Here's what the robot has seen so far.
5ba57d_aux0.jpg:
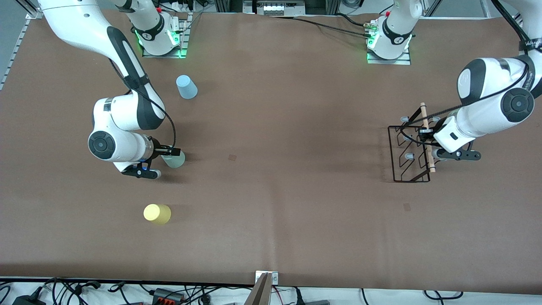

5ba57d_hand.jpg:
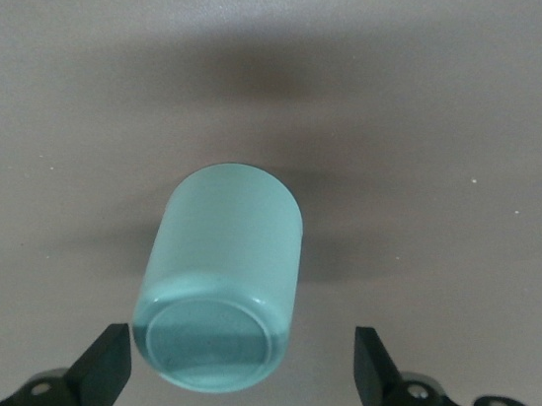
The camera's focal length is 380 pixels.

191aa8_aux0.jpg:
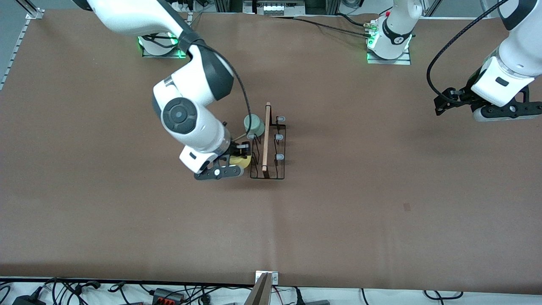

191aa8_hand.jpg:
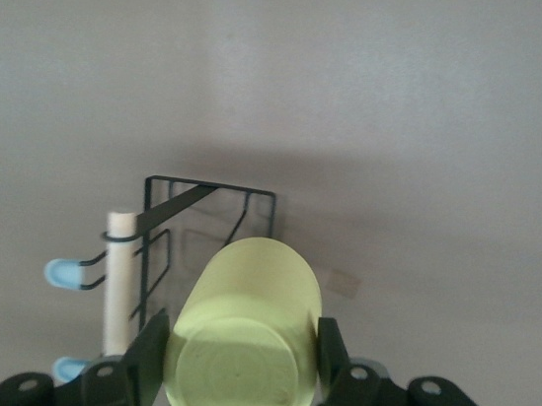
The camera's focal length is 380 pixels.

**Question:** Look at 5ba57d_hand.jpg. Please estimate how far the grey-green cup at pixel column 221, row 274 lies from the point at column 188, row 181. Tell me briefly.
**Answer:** About 7.7 centimetres, straight-line.

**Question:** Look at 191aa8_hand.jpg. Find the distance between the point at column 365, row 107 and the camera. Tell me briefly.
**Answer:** 34.0 centimetres from the camera.

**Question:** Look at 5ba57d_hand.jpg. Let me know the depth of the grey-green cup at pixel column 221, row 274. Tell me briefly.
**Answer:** Maybe 12.6 centimetres.

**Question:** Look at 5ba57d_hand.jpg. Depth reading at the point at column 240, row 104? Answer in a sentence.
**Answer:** The camera is 17.9 centimetres from the point at column 240, row 104.

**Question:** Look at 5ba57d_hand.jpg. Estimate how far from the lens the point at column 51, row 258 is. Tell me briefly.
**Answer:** 21.7 centimetres, roughly.

